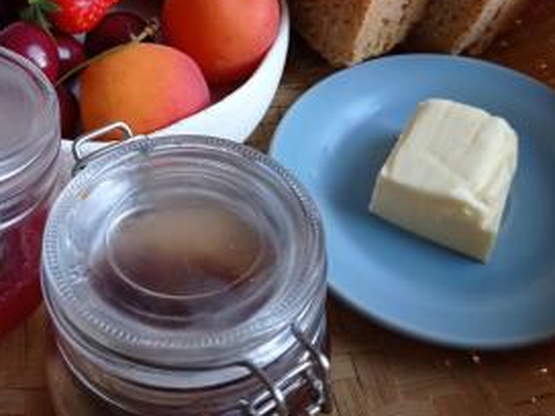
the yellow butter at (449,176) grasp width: 2.1 inches
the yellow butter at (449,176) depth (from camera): 25.1 inches
